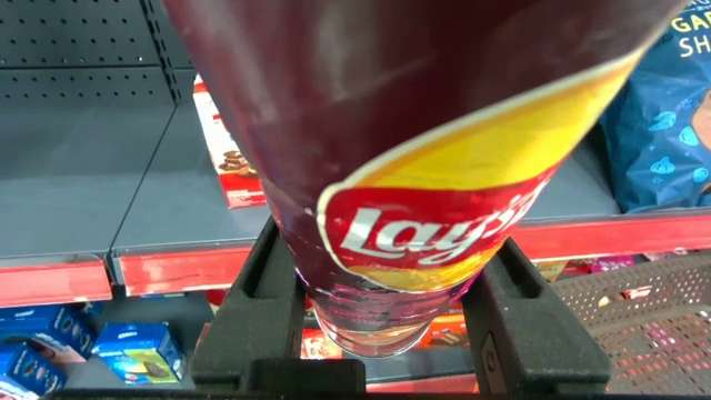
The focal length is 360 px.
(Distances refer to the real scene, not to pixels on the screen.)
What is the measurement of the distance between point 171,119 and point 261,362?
0.518 m

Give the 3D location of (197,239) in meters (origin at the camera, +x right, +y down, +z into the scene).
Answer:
(-0.159, 0.041, 0.368)

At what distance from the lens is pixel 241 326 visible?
7.6 centimetres

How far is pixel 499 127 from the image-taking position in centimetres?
4.0

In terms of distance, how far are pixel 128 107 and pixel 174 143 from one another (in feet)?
0.414

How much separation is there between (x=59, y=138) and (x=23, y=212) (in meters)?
0.134

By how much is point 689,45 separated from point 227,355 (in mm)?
518

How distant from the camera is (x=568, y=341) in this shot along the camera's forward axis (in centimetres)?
7.3

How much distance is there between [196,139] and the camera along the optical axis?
47.6 cm

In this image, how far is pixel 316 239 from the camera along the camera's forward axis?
0.063m

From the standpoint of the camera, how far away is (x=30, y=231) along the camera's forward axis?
0.373 m

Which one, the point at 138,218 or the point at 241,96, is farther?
the point at 138,218

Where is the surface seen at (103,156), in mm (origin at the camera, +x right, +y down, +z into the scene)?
(-315, -55, 455)

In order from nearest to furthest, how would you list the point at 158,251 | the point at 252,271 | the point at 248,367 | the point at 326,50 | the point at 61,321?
the point at 326,50 < the point at 248,367 < the point at 252,271 < the point at 158,251 < the point at 61,321

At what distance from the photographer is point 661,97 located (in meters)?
0.372

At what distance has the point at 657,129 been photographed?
1.210 ft

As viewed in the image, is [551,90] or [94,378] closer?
[551,90]

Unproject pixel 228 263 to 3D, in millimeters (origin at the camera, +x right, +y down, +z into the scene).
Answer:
(-126, 65, 364)

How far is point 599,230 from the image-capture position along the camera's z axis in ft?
1.287

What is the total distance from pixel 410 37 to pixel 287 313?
6.4 cm

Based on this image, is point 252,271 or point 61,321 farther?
point 61,321

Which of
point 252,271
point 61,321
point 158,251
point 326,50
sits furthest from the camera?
point 61,321

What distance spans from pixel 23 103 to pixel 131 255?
0.370 metres
